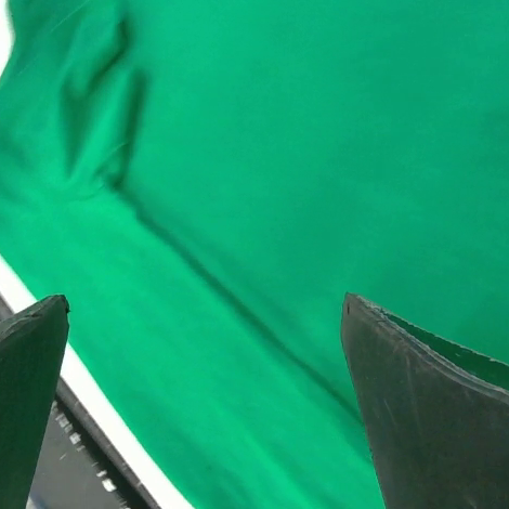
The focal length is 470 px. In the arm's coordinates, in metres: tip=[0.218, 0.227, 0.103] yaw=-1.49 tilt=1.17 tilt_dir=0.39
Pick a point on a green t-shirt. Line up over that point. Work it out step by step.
Green t-shirt: at (248, 152)
Spot straight below the gripper: (319, 315)
Offset right in the picture ≈ -0.036 m
Offset up in the picture ≈ 0.090 m
Picture right, in the arm's axes = (cos(yaw), sin(yaw)) = (cos(-1.49), sin(-1.49)) = (0.081, -0.997)
Picture up, in the arm's axes = (-sin(yaw), cos(yaw)) = (0.997, 0.081)
Move = offset right · picture right + offset up · picture up = -0.036 · (0.081, -0.997) + 0.090 · (0.997, 0.081) = (0.087, 0.043) m
Goal = tip + move = (0.218, 0.227) + (0.087, 0.043) = (0.305, 0.270) m
Length of the move = √(0.087² + 0.043²) = 0.097 m
Lined up before moving (within 0.02 m)? 0.097 ≥ 0.02, so no
